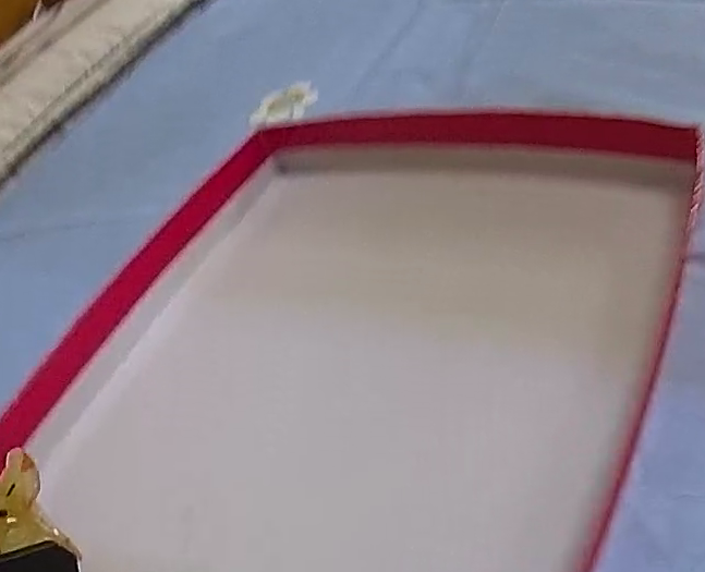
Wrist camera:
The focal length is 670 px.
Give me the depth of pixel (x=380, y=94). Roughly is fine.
375 millimeters.
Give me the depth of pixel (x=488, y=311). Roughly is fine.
223 millimeters.
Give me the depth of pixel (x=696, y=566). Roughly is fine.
135 millimeters.
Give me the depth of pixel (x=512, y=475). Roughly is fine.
172 millimeters.
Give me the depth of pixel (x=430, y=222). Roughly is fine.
271 millimeters.
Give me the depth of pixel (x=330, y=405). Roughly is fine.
214 millimeters.
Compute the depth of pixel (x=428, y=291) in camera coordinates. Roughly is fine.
241 millimeters.
